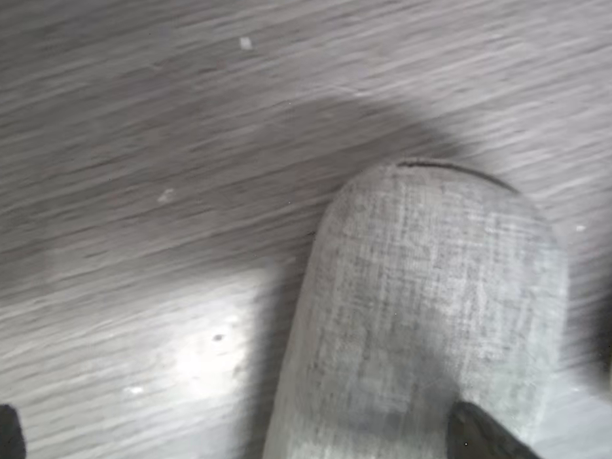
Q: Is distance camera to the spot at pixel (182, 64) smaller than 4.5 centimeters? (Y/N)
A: N
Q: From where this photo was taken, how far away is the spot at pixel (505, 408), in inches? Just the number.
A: 4.2
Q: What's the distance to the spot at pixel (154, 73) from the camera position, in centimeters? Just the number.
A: 9.7
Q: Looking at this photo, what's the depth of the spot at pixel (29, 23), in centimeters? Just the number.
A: 8.7
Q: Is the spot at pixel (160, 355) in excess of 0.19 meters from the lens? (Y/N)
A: N
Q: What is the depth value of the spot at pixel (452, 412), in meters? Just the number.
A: 0.106
